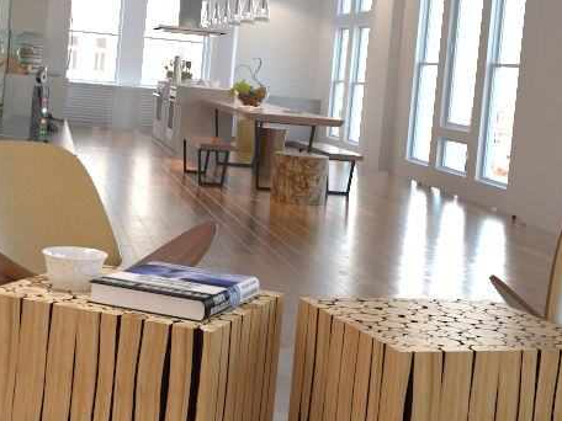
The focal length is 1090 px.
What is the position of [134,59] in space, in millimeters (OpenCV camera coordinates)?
(-2277, -2351, 16841)

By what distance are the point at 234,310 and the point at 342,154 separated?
7.55 m

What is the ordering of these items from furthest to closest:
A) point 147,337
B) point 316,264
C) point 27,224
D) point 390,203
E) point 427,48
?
point 427,48 > point 390,203 > point 316,264 > point 27,224 > point 147,337

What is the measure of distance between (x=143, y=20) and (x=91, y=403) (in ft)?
49.0

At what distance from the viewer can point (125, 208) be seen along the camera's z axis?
7818 mm

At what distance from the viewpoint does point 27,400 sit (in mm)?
2395

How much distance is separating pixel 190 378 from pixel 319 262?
4074mm

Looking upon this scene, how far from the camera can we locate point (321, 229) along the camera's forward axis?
25.3 ft

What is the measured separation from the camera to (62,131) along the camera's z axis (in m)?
9.84

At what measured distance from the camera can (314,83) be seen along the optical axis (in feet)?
55.6

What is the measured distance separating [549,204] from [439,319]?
6536 mm

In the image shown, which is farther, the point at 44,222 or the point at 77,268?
the point at 44,222

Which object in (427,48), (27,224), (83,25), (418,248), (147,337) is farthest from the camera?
(83,25)

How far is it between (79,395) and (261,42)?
48.0 ft

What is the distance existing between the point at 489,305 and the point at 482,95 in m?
8.02

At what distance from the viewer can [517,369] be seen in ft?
7.76

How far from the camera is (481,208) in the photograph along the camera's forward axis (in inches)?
397

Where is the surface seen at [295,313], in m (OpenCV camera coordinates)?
(0.06, 0.45, 4.93)

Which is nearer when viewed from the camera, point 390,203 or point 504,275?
point 504,275

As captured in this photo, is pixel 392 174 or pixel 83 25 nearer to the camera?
pixel 392 174

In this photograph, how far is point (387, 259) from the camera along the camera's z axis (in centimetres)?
669

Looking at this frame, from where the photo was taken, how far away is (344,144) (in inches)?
598

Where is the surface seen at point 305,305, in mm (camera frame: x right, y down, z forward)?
(56, 226, 2648)
